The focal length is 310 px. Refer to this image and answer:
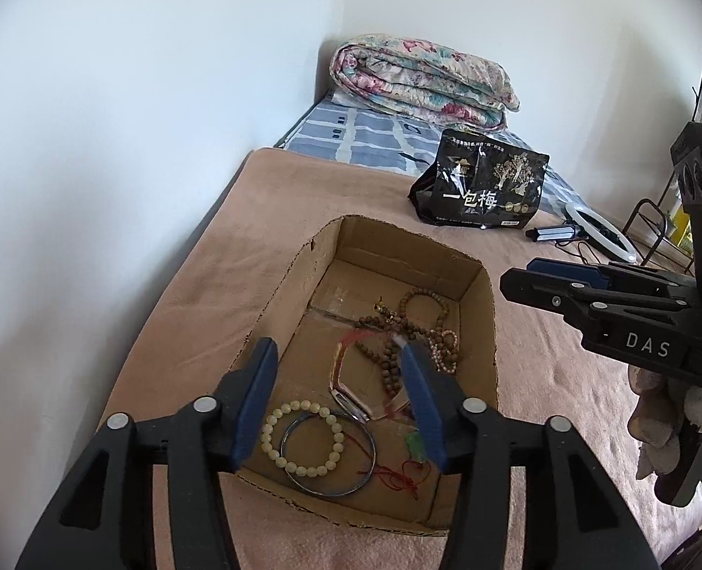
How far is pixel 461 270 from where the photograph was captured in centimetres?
31.1

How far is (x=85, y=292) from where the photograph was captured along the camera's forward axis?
177 mm

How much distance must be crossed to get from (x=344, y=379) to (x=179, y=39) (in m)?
0.369

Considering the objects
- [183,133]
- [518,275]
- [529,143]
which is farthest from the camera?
[529,143]

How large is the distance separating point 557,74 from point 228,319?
6.321 feet

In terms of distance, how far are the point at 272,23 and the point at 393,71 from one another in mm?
638

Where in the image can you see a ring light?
[604, 231]

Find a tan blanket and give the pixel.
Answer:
[217,273]

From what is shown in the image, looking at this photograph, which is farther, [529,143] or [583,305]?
[529,143]

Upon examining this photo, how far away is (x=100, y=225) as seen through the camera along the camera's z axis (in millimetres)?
184

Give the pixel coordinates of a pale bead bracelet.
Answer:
(304,439)

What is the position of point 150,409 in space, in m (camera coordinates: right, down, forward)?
(-0.158, 0.103, 0.192)

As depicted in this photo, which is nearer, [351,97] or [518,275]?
[518,275]

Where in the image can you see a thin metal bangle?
[331, 457]

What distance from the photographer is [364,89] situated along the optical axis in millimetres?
926

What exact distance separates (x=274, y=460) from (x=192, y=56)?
0.396m

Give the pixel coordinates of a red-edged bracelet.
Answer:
(344,387)

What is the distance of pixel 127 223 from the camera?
22.2 cm

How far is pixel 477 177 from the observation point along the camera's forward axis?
419mm

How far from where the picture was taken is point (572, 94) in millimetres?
1150

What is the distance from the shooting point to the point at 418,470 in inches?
7.81

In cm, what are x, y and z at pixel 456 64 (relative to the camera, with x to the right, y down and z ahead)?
(38.7, -77.3, 82.8)

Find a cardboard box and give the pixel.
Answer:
(478, 323)
